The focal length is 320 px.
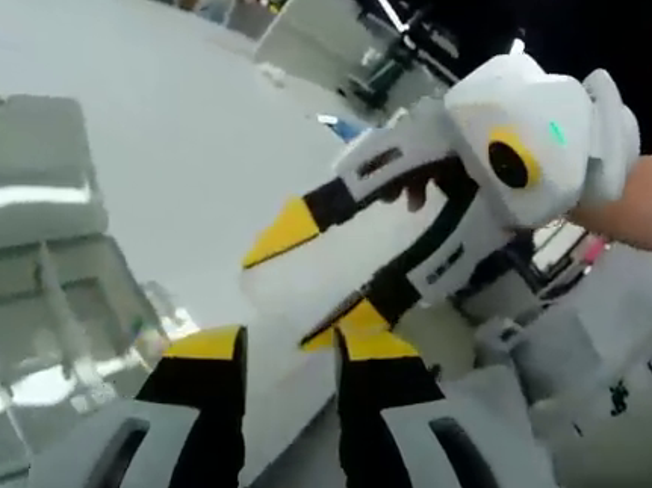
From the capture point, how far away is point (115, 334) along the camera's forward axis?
0.18m

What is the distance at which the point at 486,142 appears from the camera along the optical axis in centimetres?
11.9

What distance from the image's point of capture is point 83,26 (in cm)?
37.3

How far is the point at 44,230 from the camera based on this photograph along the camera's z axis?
0.15 meters

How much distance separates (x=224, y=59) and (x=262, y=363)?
0.82 meters

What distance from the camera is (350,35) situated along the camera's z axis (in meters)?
1.22

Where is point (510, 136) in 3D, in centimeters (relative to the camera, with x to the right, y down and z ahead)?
(7.1, -3.6, 10.2)

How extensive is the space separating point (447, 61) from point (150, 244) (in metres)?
4.97

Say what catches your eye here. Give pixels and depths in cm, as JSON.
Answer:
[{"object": "white desk", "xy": [90, 97], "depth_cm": 29.5}]

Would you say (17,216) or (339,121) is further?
(339,121)

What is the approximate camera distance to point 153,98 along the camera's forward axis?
15.61 inches

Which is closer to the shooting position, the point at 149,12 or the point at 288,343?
the point at 288,343

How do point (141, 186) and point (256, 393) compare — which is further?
point (141, 186)

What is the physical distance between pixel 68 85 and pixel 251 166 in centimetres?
29.8

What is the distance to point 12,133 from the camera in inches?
5.20

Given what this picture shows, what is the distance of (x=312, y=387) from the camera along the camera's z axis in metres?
0.28

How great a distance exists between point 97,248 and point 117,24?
2.119 ft

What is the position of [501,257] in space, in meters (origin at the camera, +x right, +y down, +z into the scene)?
(1.701, 0.194, 2.789)
